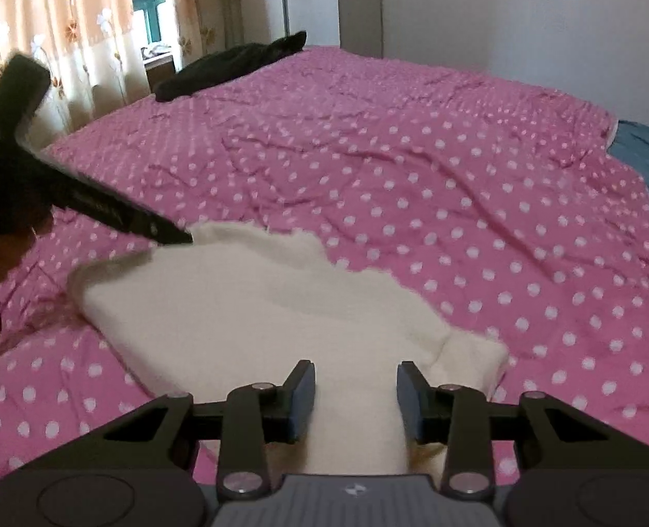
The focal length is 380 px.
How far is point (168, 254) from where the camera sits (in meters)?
0.273

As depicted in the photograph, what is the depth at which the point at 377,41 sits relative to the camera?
1.998m

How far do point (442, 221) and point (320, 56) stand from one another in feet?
3.446

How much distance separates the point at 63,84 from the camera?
58.23 inches

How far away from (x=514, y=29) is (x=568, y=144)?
158.7cm

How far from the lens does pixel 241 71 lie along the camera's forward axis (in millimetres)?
1150

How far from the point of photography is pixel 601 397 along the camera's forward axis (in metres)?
0.188

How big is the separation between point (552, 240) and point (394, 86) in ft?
2.258

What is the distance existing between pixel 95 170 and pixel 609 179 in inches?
29.68

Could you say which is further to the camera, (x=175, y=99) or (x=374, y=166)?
(x=175, y=99)

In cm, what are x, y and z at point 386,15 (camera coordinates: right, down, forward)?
(33.9, -149.1, 194.5)

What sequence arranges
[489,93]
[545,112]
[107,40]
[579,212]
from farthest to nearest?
[107,40] > [489,93] > [545,112] > [579,212]

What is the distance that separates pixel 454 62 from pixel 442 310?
2.096m

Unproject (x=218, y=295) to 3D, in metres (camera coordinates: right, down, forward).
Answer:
(-0.063, 0.018, 0.222)

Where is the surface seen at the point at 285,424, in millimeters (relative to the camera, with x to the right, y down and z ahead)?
(-10, 38, 87)

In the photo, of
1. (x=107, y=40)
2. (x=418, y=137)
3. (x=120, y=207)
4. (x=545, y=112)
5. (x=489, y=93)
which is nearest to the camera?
(x=120, y=207)

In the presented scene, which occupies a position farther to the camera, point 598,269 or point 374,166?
point 374,166

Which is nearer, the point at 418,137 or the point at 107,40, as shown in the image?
the point at 418,137

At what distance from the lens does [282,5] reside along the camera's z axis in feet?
5.981

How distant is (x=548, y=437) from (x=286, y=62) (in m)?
1.194

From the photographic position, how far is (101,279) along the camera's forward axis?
243 mm

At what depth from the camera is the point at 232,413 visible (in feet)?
0.262

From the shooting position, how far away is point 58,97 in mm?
1481
